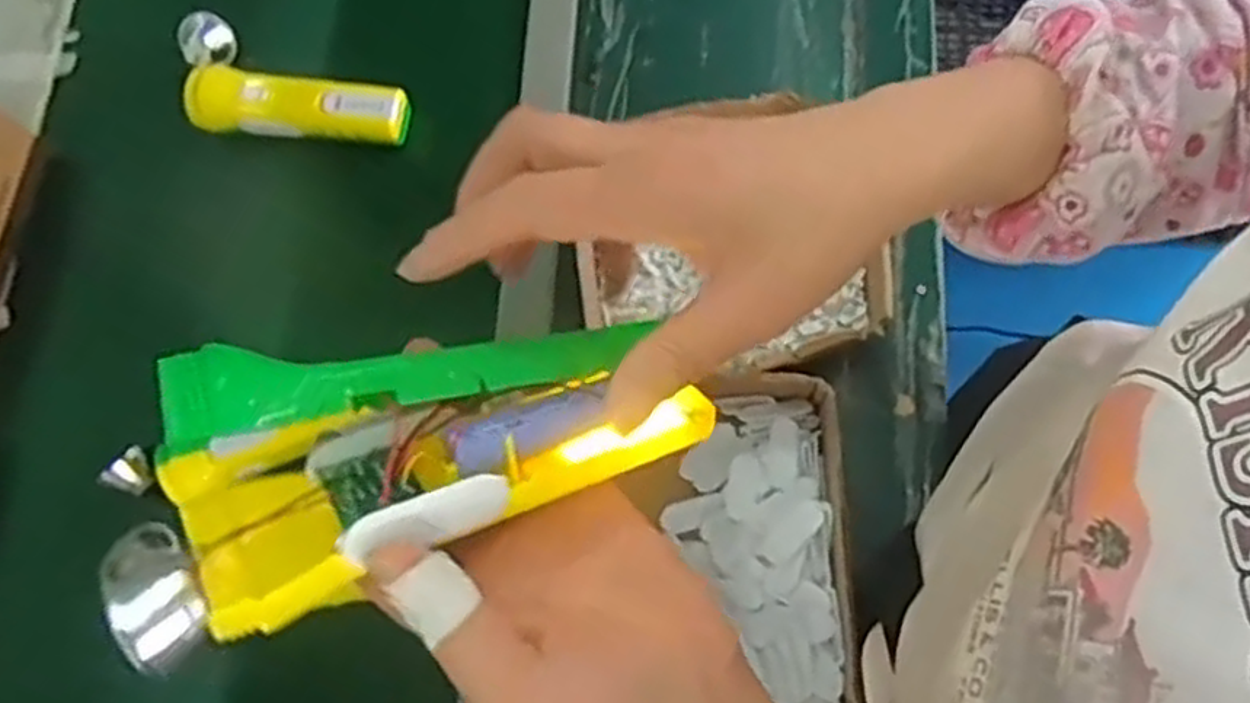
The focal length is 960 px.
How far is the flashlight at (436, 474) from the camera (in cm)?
29.9
